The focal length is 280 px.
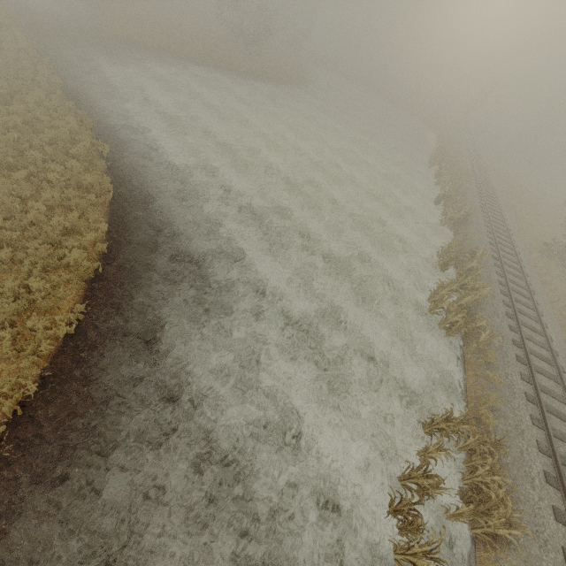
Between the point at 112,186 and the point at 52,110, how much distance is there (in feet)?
23.7

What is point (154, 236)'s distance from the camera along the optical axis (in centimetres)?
1157

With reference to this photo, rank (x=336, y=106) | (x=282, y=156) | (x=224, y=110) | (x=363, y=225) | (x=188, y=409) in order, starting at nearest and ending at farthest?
(x=188, y=409), (x=363, y=225), (x=282, y=156), (x=224, y=110), (x=336, y=106)

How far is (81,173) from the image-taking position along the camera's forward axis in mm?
11898

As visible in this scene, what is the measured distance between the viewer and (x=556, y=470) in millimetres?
9117

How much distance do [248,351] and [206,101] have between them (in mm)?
23341

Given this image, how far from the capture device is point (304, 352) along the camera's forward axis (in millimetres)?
10297

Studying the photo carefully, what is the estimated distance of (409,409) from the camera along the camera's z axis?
10.2 metres

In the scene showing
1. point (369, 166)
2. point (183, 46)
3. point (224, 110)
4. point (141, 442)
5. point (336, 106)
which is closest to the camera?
point (141, 442)

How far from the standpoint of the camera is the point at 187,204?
539 inches

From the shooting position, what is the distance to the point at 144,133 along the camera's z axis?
55.4 feet

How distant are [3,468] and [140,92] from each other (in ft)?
77.5

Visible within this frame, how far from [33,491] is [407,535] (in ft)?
27.8

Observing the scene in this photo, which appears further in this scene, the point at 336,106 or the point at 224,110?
the point at 336,106

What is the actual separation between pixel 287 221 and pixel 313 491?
12097 mm

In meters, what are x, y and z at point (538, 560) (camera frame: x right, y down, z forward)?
(6.66, 7.24, 7.39)

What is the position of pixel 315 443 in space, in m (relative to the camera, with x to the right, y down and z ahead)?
(0.95, 4.72, 8.33)

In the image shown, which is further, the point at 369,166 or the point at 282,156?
the point at 369,166

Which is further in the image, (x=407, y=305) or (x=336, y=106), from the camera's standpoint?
(x=336, y=106)

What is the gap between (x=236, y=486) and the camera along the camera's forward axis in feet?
23.1

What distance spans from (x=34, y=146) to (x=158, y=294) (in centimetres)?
963

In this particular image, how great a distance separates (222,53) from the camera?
1347 inches

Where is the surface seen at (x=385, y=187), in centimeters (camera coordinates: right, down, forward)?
(857, -797, 2373)
